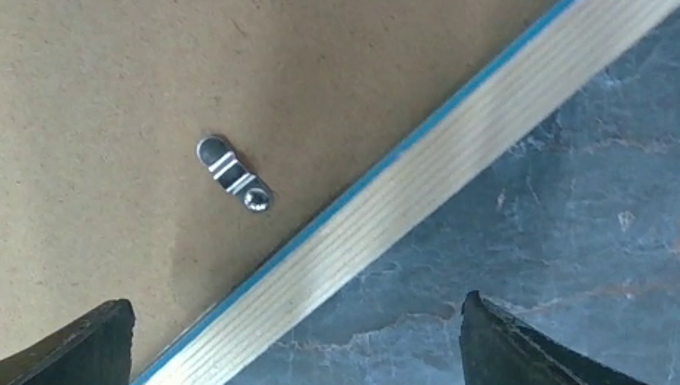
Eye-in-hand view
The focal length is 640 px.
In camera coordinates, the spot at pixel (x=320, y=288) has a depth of 16.7cm.
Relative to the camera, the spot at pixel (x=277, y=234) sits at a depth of 17.0cm.
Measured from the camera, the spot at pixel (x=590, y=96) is 16.3cm away.
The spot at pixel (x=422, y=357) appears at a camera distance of 18.4cm.
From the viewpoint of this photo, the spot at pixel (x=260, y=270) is 16.9cm away.
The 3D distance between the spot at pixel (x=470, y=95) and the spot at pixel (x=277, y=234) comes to 6.0cm.
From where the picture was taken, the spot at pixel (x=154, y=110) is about 16.2cm away.
